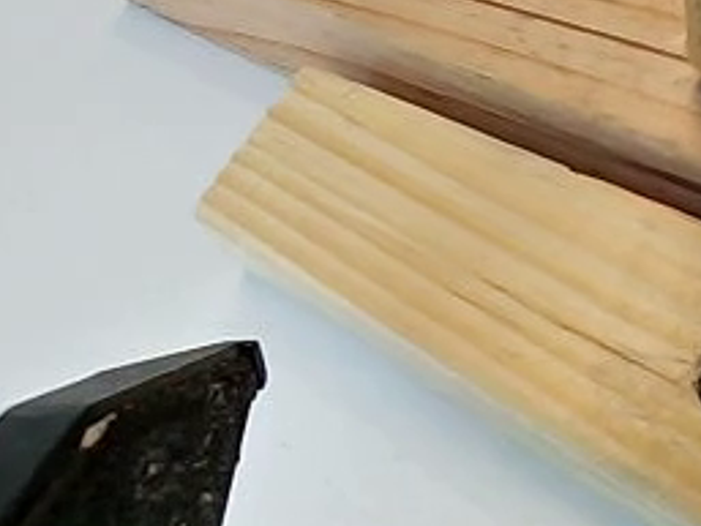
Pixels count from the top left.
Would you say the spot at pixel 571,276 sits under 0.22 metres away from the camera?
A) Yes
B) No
A)
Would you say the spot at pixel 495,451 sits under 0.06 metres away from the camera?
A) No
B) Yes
A)
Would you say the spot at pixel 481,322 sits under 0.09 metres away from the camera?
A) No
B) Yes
A)
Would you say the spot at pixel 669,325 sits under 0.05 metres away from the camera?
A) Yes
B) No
B)
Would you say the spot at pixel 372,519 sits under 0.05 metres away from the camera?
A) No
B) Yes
A)
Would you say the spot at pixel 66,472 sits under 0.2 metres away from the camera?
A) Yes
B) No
A)
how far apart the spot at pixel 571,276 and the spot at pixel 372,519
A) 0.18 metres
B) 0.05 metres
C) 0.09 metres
B)
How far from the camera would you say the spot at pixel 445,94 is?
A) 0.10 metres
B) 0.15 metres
B)
